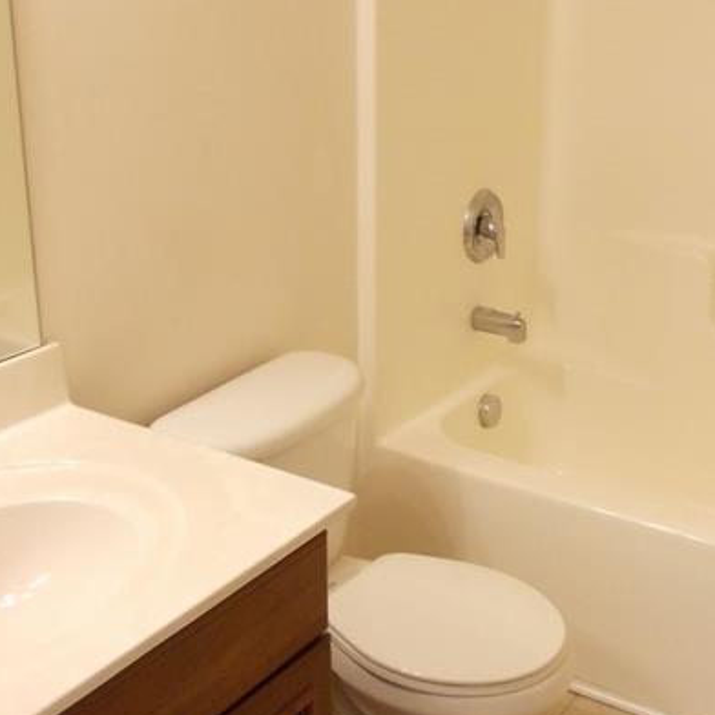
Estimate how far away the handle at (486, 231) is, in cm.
278.8
